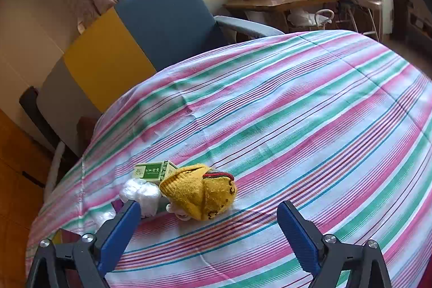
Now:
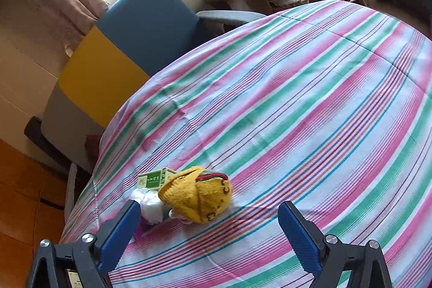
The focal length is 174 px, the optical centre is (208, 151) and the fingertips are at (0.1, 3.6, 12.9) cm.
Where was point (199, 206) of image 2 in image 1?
[203, 203]
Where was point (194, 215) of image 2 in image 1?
[196, 211]
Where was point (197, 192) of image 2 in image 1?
[204, 188]
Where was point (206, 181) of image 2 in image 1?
[214, 179]
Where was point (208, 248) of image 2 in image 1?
[201, 247]
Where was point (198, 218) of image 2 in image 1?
[199, 215]
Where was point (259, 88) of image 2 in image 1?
[271, 100]
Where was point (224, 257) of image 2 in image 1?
[217, 258]
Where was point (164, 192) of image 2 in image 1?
[167, 184]
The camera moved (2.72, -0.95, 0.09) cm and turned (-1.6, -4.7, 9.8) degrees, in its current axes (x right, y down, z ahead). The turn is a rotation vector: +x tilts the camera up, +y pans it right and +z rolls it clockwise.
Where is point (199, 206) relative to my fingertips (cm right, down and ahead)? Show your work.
In image 1: (203, 203)
Lens distortion: small
Corrected for the turn = (203, 203) rotated by (1.6, 4.7, -9.8) degrees = (226, 197)
Disparity in x = 226 - 199 = 27 px
Pixels from centre = 226 - 208 = 18 px
Depth = (focal length * move right - pixels from centre * move ahead) / disparity = (174 * 2.72 - 18 * 0.09) / 27 = (473.28 - 1.62) / 27 = 471.66 / 27 = 17.5 cm
Right of the camera ≈ -0.9 cm
Down from the camera ≈ 5.8 cm
Offset = (right, down, depth) - fingertips = (-0.9, 5.8, 17.5) - (0.1, 3.6, 12.9) = (-1.0, 2.2, 4.6) cm
Between the fingers? no
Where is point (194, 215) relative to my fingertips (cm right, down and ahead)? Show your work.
In image 1: (196, 211)
Lens distortion: small
Corrected for the turn = (196, 211) rotated by (1.6, 4.7, -9.8) degrees = (220, 206)
Disparity in x = 220 - 194 = 26 px
Pixels from centre = 220 - 208 = 12 px
Depth = (focal length * move right - pixels from centre * move ahead) / disparity = (174 * 2.72 - 12 * 0.09) / 26 = (473.28 - 1.08) / 26 = 472.2 / 26 = 18.2 cm
Right of the camera ≈ -1.6 cm
Down from the camera ≈ 7.1 cm
Offset = (right, down, depth) - fingertips = (-1.6, 7.1, 18.2) - (0.1, 3.6, 12.9) = (-1.7, 3.5, 5.3) cm
Between the fingers? no
